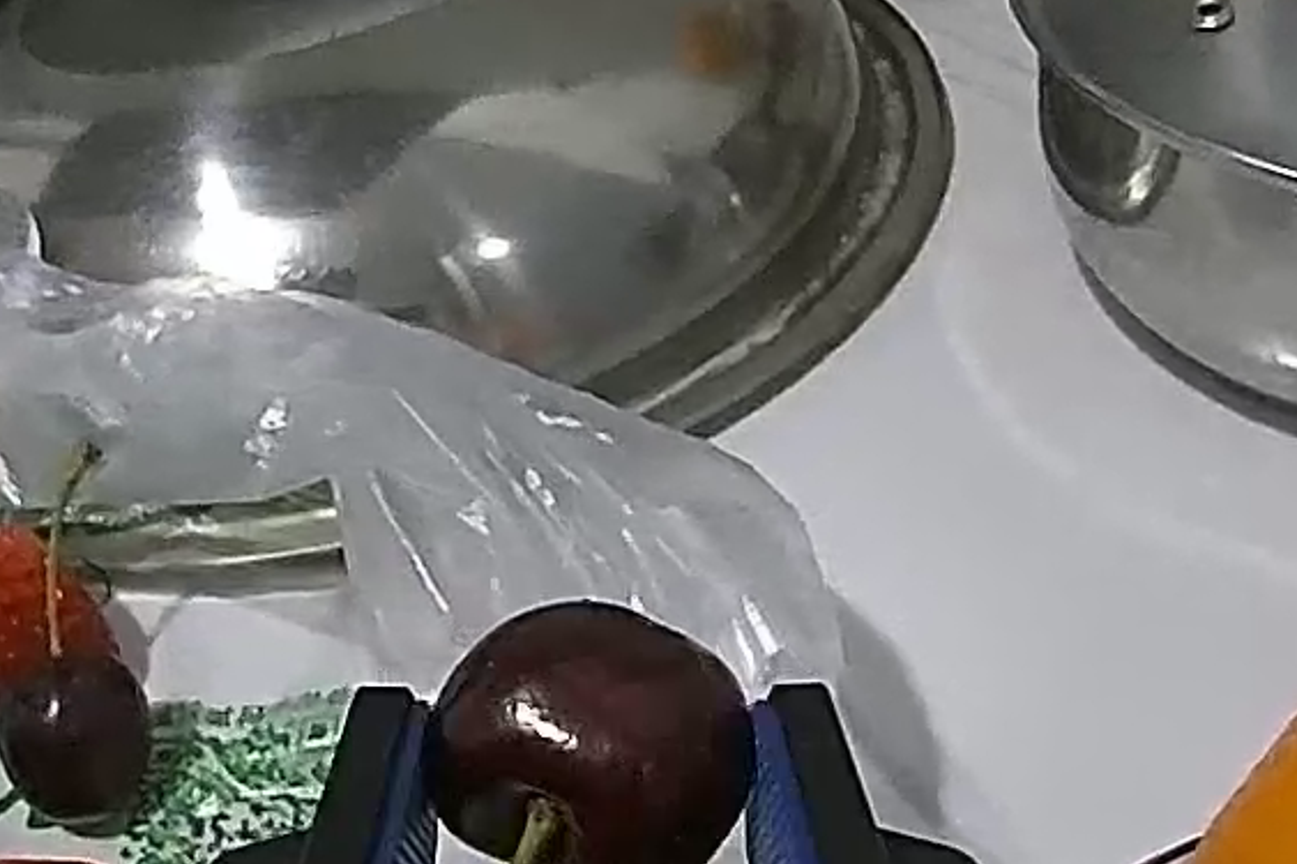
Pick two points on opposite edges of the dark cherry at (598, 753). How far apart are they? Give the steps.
Physical size ≈ 2.6 cm
Edge pixels: (458, 671), (730, 830)
Apparent size = √((730 - 458)² + (830 - 671)²) = 315 px
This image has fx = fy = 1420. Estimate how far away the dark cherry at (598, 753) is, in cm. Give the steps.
Distance = focal length × physical size / apparent size = 1420 × 2.6 / 315 = 11.7 cm
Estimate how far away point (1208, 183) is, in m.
0.229
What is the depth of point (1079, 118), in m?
0.260
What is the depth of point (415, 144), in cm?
29.4
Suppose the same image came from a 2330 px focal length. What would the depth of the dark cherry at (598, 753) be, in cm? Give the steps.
Distance = focal length × physical size / apparent size = 2330 × 2.6 / 315 = 19.2 cm
